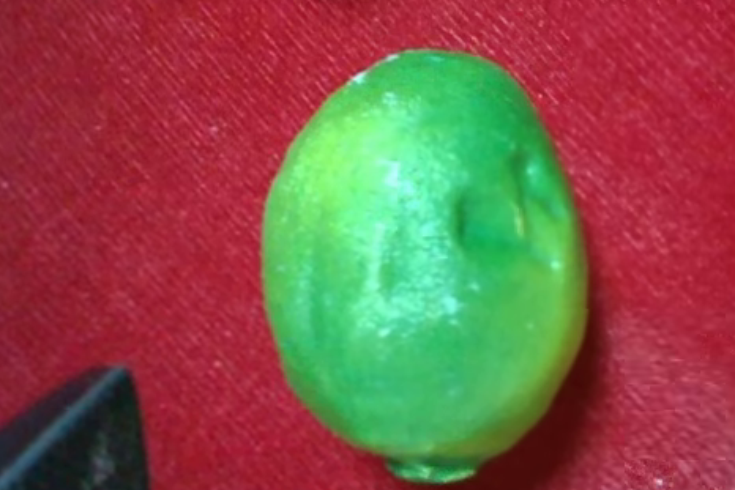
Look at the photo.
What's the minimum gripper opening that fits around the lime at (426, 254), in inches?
approx. 2.4 inches
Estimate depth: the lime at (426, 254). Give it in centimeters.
approx. 16.3 centimeters
